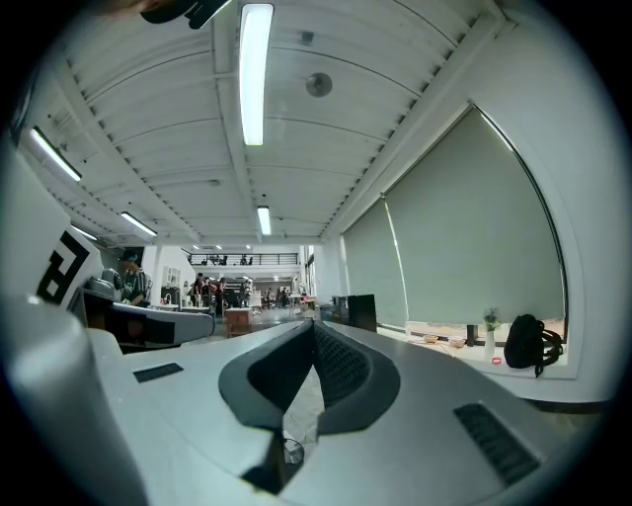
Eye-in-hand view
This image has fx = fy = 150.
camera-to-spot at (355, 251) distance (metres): 3.13
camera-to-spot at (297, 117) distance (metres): 1.25
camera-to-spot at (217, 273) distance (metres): 4.92
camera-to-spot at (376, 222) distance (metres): 2.42
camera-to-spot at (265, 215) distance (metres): 2.50
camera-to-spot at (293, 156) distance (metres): 1.78
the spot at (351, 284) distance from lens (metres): 3.33
